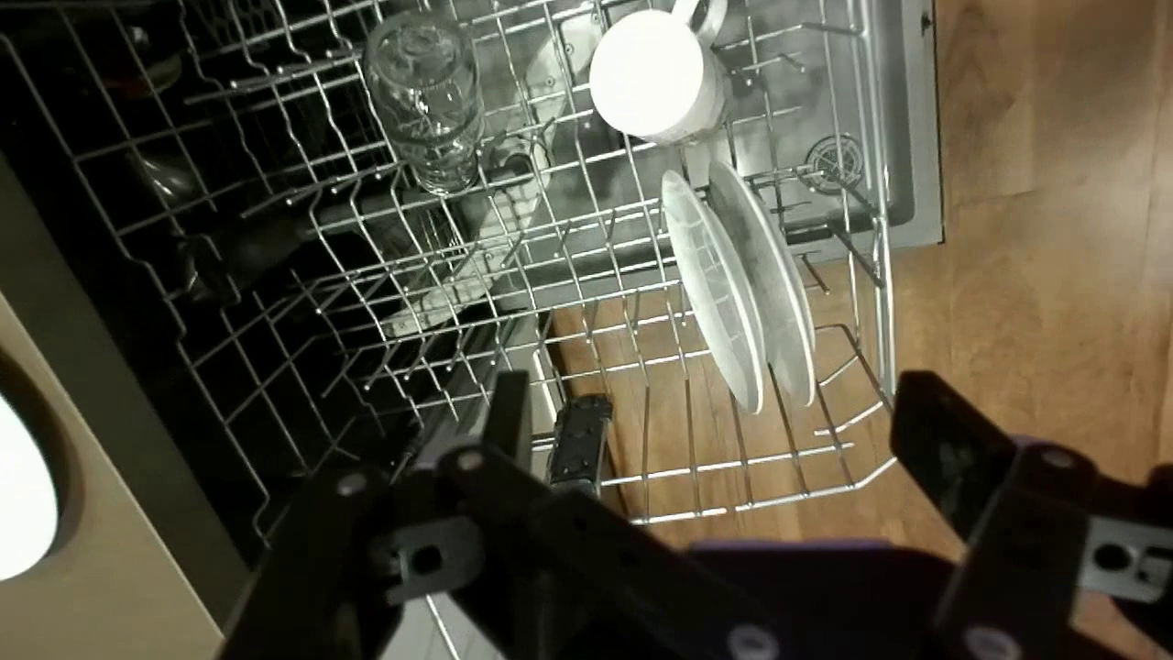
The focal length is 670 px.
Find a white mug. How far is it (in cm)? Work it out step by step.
Position in the image: (651, 79)
Opposite edges: (601, 115), (709, 47)
Apparent size = sqrt((709 - 601)^2 + (115 - 47)^2) = 128 px
Real size: about 8.3 cm
Distance from the camera = focal length * real size / apparent size = 670 * 8.3 / 128 = 43.4 cm
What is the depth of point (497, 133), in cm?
59.8
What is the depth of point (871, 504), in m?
1.386
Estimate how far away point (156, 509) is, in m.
0.389
